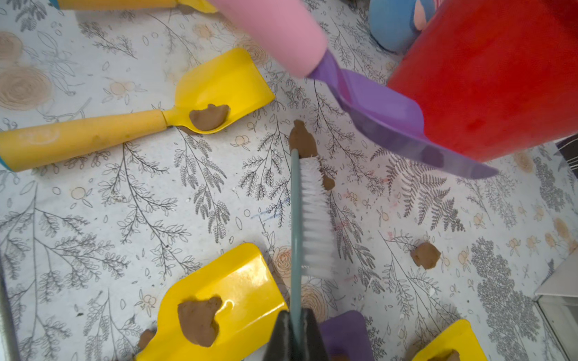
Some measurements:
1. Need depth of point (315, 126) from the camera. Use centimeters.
26.9 cm
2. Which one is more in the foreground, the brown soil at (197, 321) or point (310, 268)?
point (310, 268)
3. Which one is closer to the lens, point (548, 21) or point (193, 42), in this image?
point (548, 21)
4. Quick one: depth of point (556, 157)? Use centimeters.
38.8 cm
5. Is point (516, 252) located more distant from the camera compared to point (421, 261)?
yes
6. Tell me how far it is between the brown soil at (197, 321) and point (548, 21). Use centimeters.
30.4 cm
